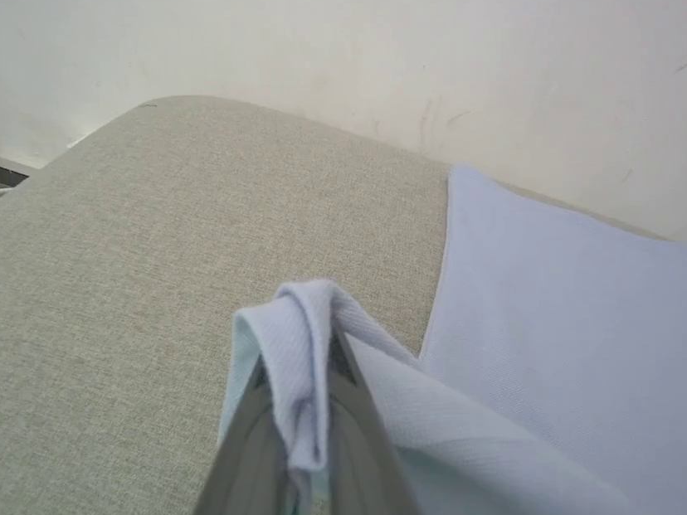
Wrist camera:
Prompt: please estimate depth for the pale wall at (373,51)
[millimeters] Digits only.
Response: 505

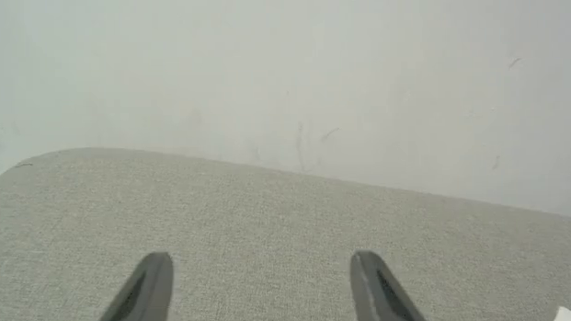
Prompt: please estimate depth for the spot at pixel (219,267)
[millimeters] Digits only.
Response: 299

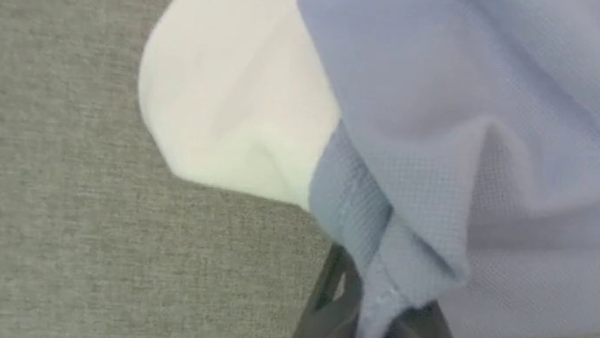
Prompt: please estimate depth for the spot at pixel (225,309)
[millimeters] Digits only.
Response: 132

